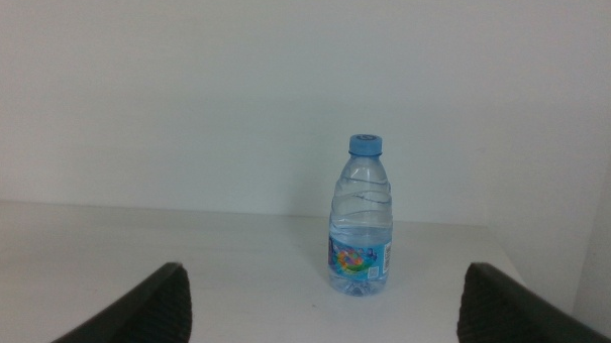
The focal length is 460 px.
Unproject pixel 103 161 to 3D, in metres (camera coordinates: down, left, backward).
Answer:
(-0.014, 0.299, -0.680)

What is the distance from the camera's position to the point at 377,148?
0.440m

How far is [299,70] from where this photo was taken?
61.0 centimetres

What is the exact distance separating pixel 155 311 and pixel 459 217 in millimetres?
622

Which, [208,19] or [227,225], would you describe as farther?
[227,225]

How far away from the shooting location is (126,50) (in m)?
0.623

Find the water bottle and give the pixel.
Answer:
(363,216)

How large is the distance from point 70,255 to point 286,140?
307mm

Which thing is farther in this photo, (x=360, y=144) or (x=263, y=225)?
(x=263, y=225)

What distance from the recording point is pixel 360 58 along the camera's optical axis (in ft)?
1.960

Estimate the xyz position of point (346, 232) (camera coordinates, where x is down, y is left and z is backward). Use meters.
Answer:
(0.062, -0.042, -0.464)

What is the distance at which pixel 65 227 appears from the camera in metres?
0.619

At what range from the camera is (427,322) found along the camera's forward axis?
451 mm

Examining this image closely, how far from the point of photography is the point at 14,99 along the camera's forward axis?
65.8 cm

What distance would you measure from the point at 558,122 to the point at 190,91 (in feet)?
1.624

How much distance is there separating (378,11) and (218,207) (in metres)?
0.357

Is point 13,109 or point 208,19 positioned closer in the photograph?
point 208,19

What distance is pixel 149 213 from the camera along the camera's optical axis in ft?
2.211
